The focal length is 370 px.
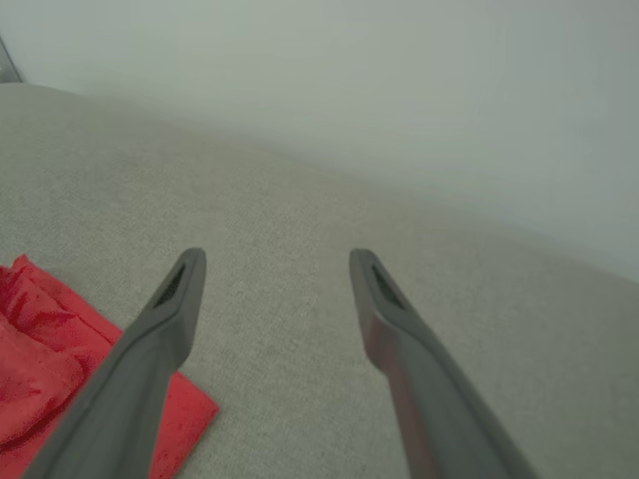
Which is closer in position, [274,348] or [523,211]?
[274,348]

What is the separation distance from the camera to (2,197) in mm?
367

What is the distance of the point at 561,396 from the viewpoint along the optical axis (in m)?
0.310

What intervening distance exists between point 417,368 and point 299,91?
59.2 centimetres

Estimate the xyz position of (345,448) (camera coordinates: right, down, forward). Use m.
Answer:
(0.018, 0.145, 0.257)

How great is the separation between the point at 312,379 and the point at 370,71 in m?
0.442

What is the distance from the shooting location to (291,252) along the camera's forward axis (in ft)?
1.207

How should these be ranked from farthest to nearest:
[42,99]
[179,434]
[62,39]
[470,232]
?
[62,39] → [42,99] → [470,232] → [179,434]

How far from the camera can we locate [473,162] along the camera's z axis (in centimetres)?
57.5

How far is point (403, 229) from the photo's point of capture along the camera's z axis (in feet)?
1.378

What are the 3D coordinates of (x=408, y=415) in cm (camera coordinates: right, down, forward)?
(1.7, 3.4, 7.3)

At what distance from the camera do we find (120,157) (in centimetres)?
44.2

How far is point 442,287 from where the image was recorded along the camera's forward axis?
0.367 metres

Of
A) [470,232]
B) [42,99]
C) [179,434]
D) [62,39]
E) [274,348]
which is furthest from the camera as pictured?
[62,39]

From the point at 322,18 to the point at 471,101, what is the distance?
235 mm

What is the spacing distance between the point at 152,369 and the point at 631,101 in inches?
23.04

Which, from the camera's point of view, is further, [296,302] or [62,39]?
[62,39]

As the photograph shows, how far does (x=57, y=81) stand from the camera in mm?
816

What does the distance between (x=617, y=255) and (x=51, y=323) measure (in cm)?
73.1

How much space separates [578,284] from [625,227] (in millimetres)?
232

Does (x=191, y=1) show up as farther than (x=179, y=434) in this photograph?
Yes

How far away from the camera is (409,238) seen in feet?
1.346

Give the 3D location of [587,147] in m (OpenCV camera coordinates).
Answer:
(0.342, -0.118, 0.507)
